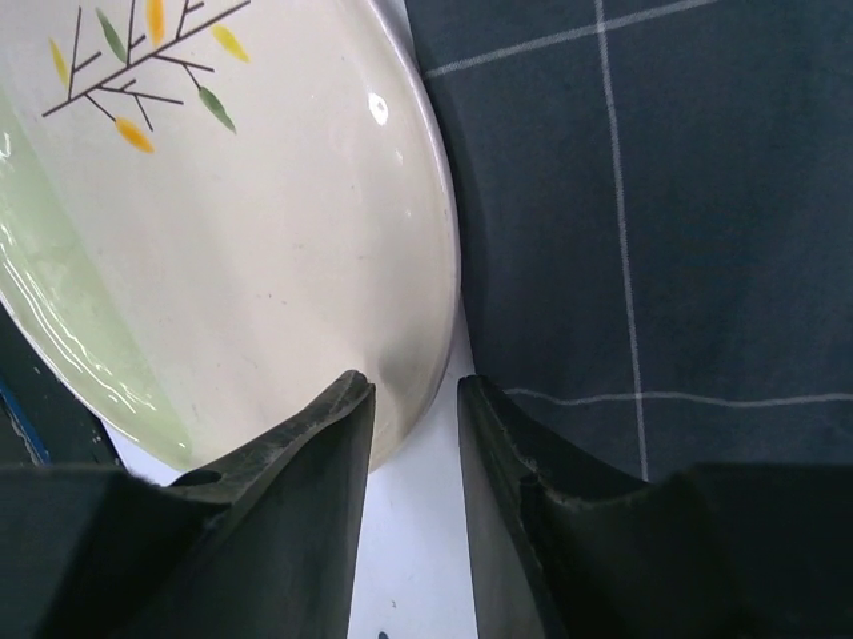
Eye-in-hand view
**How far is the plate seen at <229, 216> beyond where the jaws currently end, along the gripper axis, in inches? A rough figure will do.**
The plate seen at <229, 216> is 2 inches ahead.

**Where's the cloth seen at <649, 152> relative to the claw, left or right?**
Confirmed: right.

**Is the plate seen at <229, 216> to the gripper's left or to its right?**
Confirmed: left.

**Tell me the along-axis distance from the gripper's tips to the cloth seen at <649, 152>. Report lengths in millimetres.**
About 17 millimetres.

